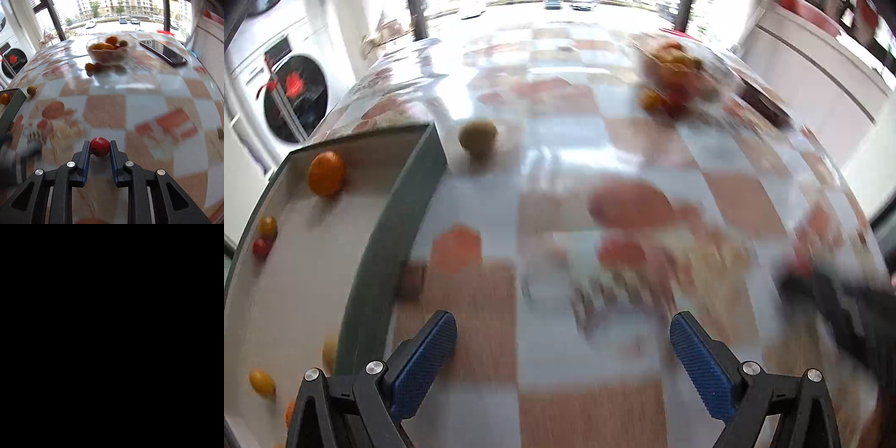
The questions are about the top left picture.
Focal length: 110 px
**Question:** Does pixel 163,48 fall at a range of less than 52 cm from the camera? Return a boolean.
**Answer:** true

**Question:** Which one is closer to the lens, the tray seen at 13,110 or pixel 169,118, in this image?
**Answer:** pixel 169,118

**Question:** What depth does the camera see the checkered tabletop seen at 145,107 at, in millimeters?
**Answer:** 155 mm

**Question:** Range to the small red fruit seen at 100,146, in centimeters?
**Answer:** 10.1 cm

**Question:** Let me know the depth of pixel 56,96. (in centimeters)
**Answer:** 19.3 cm

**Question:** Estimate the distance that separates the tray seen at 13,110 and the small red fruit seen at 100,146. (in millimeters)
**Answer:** 234 mm

